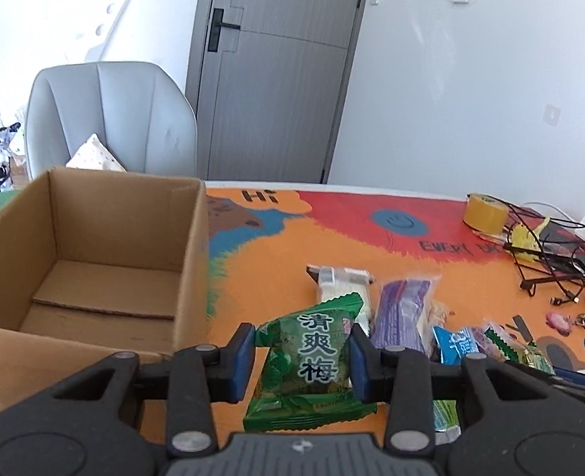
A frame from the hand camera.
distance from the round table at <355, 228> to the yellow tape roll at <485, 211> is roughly 26 centimeters
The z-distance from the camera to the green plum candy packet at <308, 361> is 13 centimeters.
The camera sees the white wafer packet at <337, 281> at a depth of 35 centimeters.
